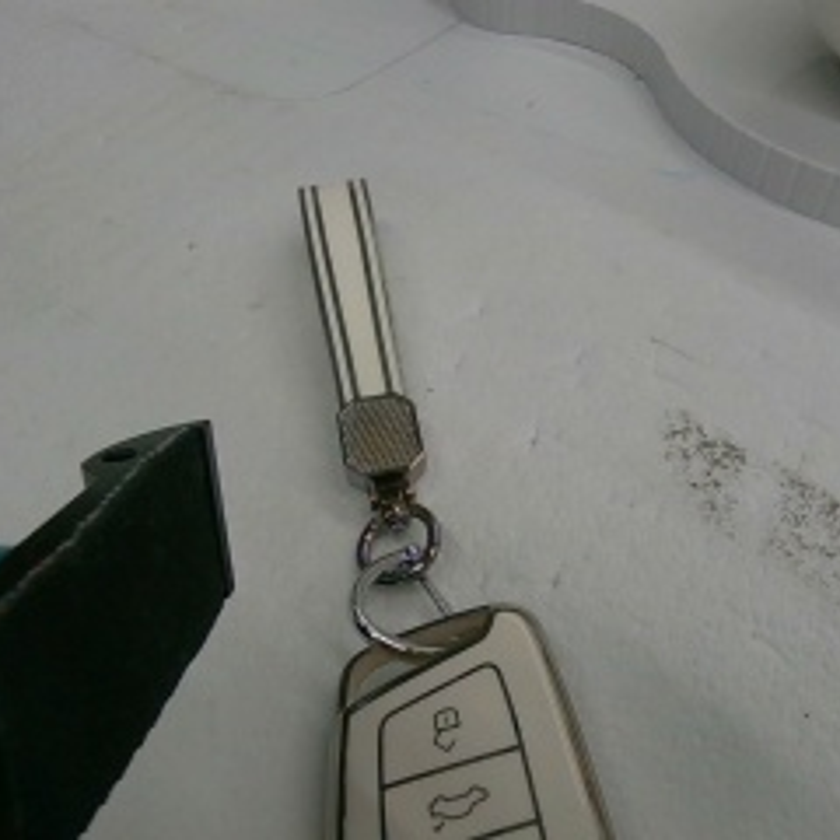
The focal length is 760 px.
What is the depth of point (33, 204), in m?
0.214
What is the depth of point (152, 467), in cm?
7.8
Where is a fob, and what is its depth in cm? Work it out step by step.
Position in the image: (460, 747)
Endpoints: (341, 722), (575, 722)
Size in pixels = 575 - 341 = 234 px
Real size ≈ 3.5 cm
Depth = focal length × real size / size in pixels = 760 × 3.5 / 234 = 11.4 cm
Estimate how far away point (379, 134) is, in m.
0.237
